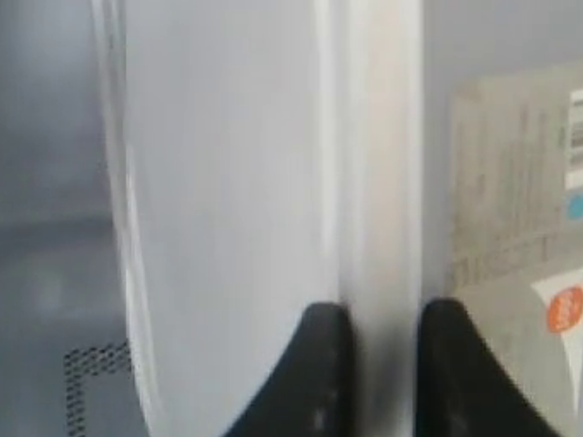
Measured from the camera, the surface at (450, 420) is 8.8 cm away.
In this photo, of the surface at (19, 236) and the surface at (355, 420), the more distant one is the surface at (19, 236).
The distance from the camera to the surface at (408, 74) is 10.3 cm.
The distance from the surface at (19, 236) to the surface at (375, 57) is 31.7 cm.
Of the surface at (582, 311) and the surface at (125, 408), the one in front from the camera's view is the surface at (582, 311).
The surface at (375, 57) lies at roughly 10.2 cm from the camera.
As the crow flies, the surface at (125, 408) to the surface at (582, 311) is 25.1 cm.
